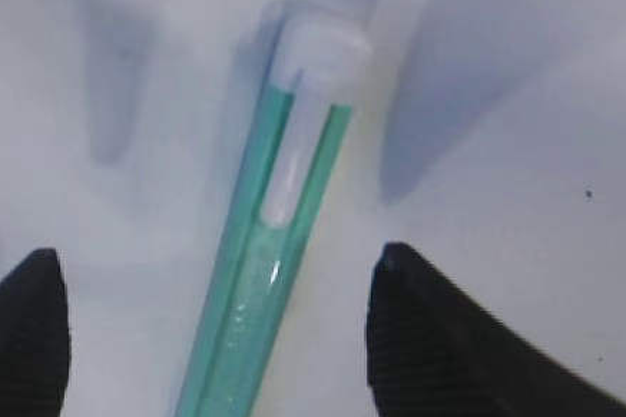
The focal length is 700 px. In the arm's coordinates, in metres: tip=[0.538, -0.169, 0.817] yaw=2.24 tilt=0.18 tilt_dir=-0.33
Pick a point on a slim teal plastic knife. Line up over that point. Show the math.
Slim teal plastic knife: at (259, 304)
Going straight down, the gripper lands at: (221, 221)
Offset right in the picture ≈ 0.008 m
Offset up in the picture ≈ -0.015 m
Picture right, in the arm's axes = (cos(yaw), sin(yaw)) = (cos(2.24), sin(2.24)) = (-0.620, 0.784)
Picture up, in the arm's axes = (-sin(yaw), cos(yaw)) = (-0.784, -0.620)
Move = offset right × picture right + offset up × picture up = 0.008 × (-0.620, 0.784) + (-0.015) × (-0.784, -0.620) = (0.007, 0.016) m
New position = tip + move = (0.538, -0.169) + (0.007, 0.016) = (0.545, -0.153) m
Distance to move = √(0.007² + 0.016²) = 0.017 m
Lined up already (within 0.02 m)? 0.017 < 0.02, so yes
